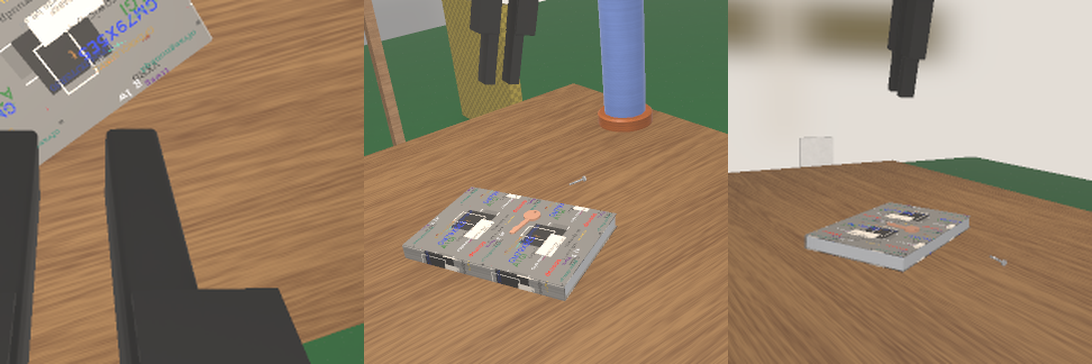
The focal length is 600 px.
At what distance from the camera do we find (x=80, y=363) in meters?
0.481

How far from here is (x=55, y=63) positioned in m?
0.311

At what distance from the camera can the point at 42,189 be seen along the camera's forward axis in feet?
1.237

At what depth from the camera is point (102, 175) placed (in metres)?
0.389

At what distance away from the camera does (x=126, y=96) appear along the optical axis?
0.341 meters

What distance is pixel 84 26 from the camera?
1.004 ft

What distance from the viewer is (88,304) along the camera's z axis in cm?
44.9

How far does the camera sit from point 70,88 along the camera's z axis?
1.061ft
